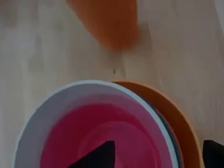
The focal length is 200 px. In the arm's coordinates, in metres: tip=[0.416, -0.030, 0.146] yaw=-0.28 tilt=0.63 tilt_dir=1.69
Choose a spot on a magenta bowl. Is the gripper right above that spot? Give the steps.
Magenta bowl: at (133, 157)
Where the gripper would land: (181, 155)
Offset right in the image ≈ -0.048 m
Offset up in the image ≈ -0.001 m
Image right, in the arm's axes = (cos(yaw), sin(yaw)) = (cos(-0.28), sin(-0.28)) = (0.961, -0.276)
Image up, in the arm's axes = (-sin(yaw), cos(yaw)) = (0.276, 0.961)
Move = offset right × image right + offset up × image up = -0.048 × (0.961, -0.276) + (-0.001) × (0.276, 0.961) = (-0.046, 0.012) m
Target = tip + move = (0.416, -0.030) + (-0.046, 0.012) = (0.370, -0.018) m
Distance to move = √((-0.046)² + 0.012²) = 0.048 m
Lined up (within 0.02 m)? 0.048 ≥ 0.02, so no
